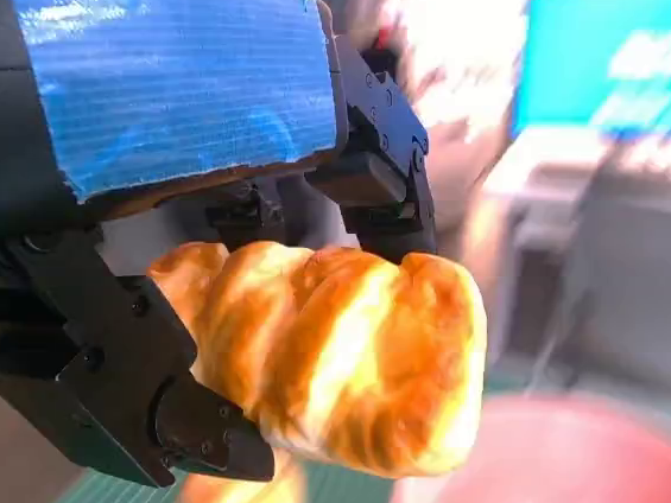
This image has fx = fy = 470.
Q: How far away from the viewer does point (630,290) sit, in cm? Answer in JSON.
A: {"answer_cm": 93.6}
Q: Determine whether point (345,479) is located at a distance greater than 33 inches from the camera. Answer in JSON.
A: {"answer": false}
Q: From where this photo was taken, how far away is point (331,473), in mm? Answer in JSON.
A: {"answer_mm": 345}
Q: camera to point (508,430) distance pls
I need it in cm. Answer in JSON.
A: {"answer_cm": 28.6}
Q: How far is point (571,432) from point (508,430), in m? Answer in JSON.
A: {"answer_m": 0.040}
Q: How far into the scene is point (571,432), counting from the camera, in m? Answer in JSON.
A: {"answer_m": 0.288}
